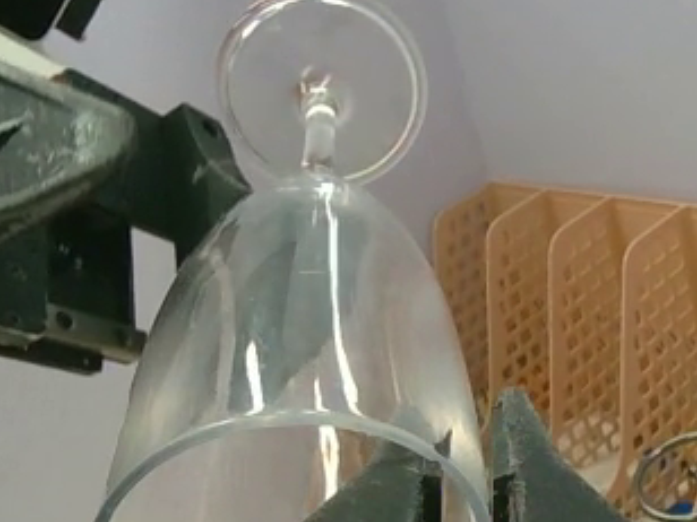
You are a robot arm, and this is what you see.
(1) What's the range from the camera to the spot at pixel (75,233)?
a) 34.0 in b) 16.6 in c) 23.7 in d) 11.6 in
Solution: d)
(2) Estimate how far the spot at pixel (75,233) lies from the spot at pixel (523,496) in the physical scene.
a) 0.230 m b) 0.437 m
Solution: a)
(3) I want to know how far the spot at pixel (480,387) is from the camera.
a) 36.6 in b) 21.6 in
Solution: a)
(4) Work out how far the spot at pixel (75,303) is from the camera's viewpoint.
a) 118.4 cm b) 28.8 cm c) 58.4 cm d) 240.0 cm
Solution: b)
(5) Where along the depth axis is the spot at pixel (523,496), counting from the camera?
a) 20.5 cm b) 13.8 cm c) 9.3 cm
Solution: c)
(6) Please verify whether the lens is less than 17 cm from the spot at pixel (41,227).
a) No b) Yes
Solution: a)
